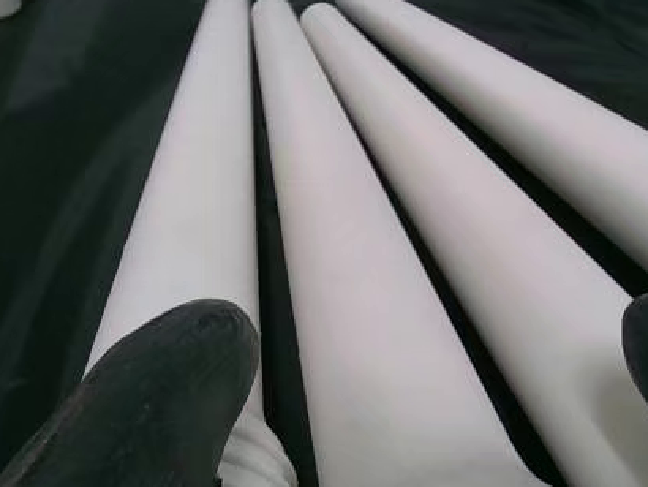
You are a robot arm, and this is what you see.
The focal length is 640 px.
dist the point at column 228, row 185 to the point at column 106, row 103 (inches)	5
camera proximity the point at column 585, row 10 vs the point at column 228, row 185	point at column 228, row 185
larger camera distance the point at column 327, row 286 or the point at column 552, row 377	point at column 327, row 286
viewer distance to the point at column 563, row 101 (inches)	8
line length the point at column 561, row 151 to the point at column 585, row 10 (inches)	11
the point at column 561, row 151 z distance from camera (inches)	8
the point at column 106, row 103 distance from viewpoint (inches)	11
